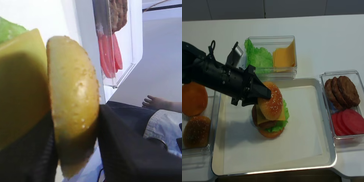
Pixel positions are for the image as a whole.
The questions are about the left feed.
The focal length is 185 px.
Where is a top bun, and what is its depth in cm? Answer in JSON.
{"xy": [71, 98], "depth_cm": 8.9}
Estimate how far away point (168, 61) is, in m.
1.468
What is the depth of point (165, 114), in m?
0.605
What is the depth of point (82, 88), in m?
0.092
